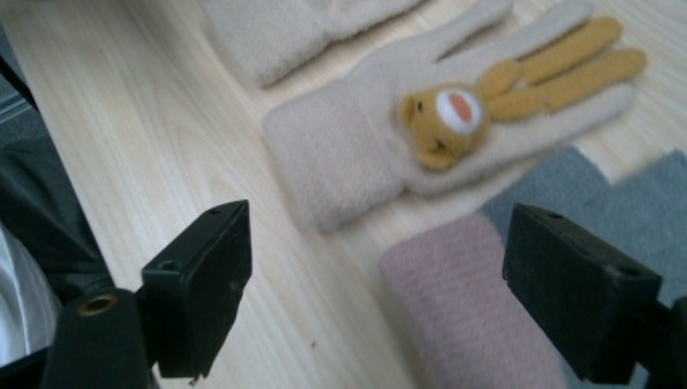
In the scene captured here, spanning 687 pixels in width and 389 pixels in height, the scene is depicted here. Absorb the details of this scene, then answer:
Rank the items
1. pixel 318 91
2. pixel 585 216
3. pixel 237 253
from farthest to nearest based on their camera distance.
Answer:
pixel 318 91 → pixel 585 216 → pixel 237 253

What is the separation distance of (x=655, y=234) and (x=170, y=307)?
0.635 ft

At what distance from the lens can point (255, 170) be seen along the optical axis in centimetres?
19.4

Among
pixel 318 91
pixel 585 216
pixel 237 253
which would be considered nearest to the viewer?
pixel 237 253

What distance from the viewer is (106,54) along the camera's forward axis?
0.233m

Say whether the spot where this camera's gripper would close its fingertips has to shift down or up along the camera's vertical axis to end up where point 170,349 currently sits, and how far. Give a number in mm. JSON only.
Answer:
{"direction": "down", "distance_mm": 22}

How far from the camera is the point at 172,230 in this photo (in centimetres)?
18.6

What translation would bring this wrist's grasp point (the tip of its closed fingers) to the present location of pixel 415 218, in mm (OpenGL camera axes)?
(28, -5, -65)

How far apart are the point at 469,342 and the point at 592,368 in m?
0.080

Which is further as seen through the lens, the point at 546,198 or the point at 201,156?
the point at 201,156

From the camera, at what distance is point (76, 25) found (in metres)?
0.245

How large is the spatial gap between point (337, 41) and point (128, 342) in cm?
20.8

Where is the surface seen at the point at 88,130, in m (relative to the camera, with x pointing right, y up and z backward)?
(-0.156, 0.039, -0.214)

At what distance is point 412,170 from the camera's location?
0.173 metres

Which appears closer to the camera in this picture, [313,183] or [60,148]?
[313,183]

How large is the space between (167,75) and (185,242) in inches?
7.49

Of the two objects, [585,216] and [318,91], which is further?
[318,91]

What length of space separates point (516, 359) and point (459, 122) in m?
0.101

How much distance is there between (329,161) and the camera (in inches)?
6.91

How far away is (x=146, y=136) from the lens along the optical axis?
208mm

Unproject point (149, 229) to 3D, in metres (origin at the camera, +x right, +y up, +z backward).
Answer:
(-0.104, -0.019, -0.188)

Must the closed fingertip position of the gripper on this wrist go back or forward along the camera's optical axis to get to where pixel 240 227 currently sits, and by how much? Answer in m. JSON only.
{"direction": "back", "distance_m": 0.027}

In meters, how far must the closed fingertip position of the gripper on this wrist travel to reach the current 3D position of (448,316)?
0.063

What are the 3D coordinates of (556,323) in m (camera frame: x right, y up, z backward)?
(0.045, -0.027, -0.074)

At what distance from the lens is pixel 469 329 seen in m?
0.142

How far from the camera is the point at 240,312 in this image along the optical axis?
169 mm
